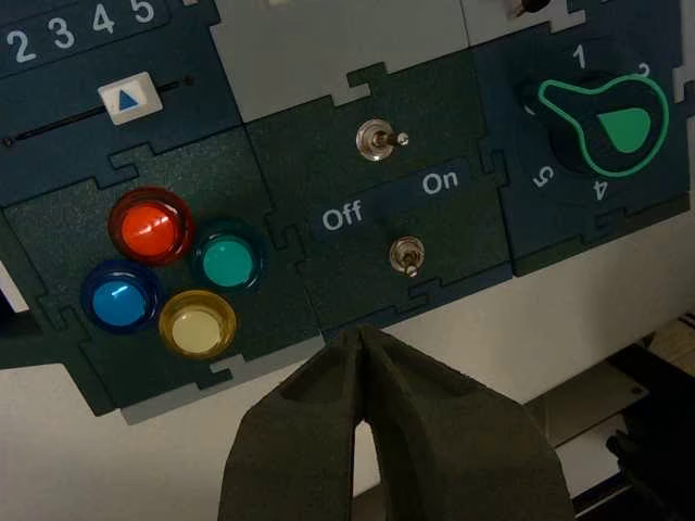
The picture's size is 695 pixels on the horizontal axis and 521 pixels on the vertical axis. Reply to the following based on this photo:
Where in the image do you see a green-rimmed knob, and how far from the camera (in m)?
[608, 124], 0.199 m

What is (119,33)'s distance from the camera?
16.8 centimetres

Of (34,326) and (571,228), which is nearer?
(34,326)

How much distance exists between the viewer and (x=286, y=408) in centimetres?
8.3

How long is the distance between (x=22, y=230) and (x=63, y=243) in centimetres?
1.5

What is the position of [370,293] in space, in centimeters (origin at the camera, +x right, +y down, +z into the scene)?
(1.1, 1.6, 22.1)

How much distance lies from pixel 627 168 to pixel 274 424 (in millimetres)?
197

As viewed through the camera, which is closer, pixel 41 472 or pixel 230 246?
pixel 230 246

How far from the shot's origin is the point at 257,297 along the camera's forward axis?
0.210 metres

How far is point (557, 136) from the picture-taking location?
0.210 m

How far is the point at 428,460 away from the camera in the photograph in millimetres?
75

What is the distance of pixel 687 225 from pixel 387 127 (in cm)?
28.5

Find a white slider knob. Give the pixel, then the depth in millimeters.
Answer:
(130, 98), 162 millimeters

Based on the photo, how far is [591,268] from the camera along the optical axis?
0.347m

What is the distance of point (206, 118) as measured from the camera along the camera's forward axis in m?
0.183

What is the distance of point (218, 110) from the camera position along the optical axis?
183 mm

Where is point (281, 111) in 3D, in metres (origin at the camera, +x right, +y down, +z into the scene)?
(-0.027, -0.060, 0.189)

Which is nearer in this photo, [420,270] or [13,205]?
[13,205]

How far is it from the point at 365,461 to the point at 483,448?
0.312 metres
